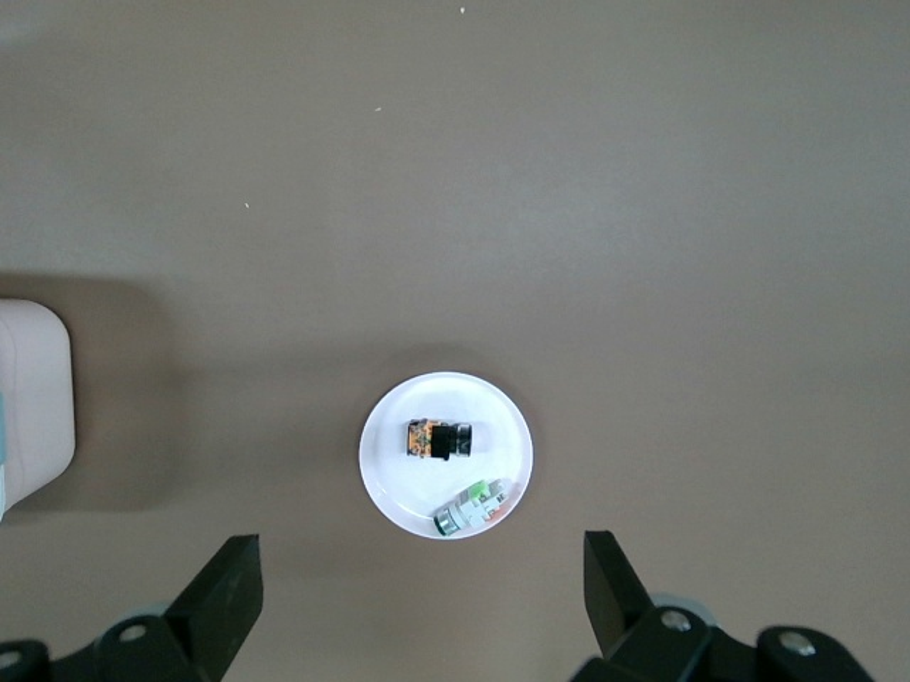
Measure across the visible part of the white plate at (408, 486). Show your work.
Actual size ≈ 18.5 cm
Opposite edges: (360, 456), (532, 456)
Size in pixels = 532 − 360 = 172 px
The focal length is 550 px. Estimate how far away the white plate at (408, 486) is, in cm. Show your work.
Distance = focal length × actual size / size in pixels = 550 × 18.5 / 172 = 59.2 cm
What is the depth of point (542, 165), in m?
0.568
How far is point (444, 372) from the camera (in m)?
0.591
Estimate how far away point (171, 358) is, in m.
0.589
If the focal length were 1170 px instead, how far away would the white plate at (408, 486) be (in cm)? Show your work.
Distance = focal length × actual size / size in pixels = 1170 × 18.5 / 172 = 125.8 cm
